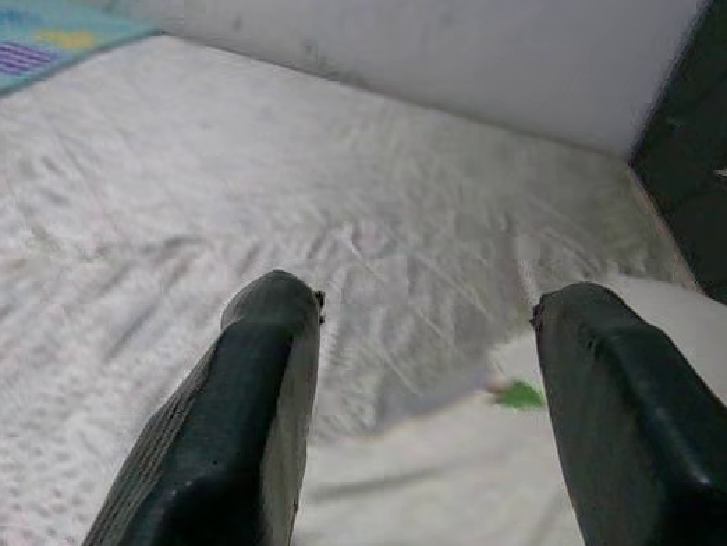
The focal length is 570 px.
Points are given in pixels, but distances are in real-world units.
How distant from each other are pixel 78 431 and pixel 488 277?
1.866 feet

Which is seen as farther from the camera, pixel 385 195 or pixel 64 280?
pixel 385 195

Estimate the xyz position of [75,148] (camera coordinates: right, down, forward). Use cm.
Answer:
(-45.0, -19.5, 90.3)

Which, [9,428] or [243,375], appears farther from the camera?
[9,428]

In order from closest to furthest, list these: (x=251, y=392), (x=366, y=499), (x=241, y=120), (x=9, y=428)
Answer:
1. (x=251, y=392)
2. (x=366, y=499)
3. (x=9, y=428)
4. (x=241, y=120)

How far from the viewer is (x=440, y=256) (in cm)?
86.3

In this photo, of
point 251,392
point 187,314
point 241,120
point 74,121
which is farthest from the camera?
point 241,120

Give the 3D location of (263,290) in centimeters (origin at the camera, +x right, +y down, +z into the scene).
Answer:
(-1.6, 0.3, 9.1)

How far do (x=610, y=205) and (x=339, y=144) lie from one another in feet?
1.856

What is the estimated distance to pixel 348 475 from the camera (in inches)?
16.89

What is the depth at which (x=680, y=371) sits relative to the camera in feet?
0.224

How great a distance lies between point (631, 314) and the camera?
8.1 cm

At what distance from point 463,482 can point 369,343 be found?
29.6 centimetres

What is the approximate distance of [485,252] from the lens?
2.943 feet

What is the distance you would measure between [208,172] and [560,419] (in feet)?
2.937

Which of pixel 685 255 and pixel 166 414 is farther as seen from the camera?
pixel 685 255

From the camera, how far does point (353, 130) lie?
1181 millimetres

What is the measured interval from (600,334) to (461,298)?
2.368 ft

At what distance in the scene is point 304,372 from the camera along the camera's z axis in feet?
0.284

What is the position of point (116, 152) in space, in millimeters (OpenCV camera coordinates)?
(-394, -192, 919)

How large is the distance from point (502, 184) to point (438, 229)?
265 millimetres

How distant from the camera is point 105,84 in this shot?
1114 millimetres

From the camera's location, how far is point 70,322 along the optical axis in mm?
613
